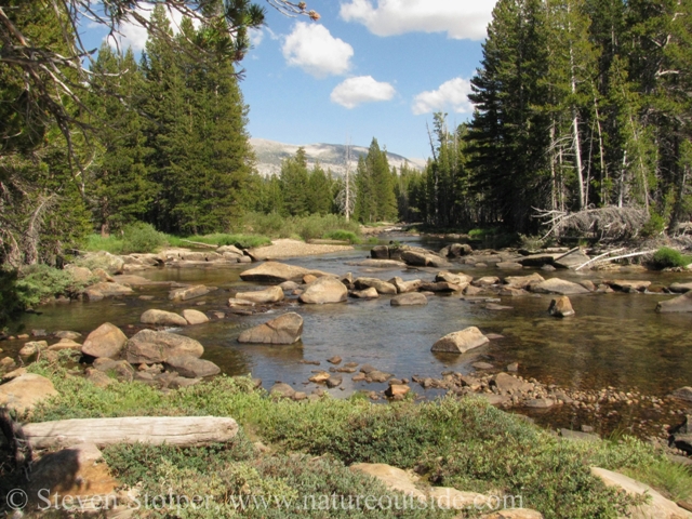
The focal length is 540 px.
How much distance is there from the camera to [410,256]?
31.5 m

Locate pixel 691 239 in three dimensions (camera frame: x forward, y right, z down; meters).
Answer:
(29.08, 18.74, -1.09)

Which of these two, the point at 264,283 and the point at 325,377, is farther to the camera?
the point at 264,283

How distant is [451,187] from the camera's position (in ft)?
233

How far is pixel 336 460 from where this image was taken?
18.6 feet

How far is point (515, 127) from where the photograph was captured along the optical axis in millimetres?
41094

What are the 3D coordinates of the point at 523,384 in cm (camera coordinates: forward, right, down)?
(1055, 350, 246)

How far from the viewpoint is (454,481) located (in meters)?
5.18

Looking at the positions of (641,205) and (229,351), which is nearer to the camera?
(229,351)

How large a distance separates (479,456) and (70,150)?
469 cm

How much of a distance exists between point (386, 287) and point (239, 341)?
8.81m

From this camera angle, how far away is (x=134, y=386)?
8805 millimetres

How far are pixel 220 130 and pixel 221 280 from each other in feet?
72.3

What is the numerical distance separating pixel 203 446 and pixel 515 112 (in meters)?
41.1

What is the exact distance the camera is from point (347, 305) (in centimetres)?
1942

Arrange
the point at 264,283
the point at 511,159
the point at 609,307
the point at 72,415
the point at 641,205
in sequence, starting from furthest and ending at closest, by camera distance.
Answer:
1. the point at 511,159
2. the point at 641,205
3. the point at 264,283
4. the point at 609,307
5. the point at 72,415

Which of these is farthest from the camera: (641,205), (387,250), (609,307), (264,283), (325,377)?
(387,250)

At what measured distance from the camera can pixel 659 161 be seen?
3275 cm

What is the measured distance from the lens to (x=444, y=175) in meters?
70.6

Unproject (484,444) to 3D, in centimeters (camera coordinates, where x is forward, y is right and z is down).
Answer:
(586, 152, 203)

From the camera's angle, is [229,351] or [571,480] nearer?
[571,480]

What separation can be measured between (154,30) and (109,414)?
441 centimetres

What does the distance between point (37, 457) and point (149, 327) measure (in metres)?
10.8
